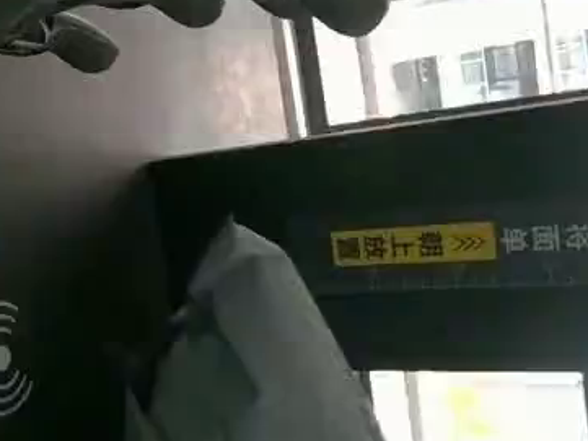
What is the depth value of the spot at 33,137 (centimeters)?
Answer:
40.0 centimeters
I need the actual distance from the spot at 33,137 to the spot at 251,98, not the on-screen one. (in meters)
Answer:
0.473 meters
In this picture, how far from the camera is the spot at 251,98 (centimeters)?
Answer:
85.1 centimeters
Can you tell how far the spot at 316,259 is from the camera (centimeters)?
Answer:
50.6 centimeters
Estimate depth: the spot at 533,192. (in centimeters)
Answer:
45.1 centimeters
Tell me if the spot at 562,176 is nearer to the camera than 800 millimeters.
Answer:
Yes
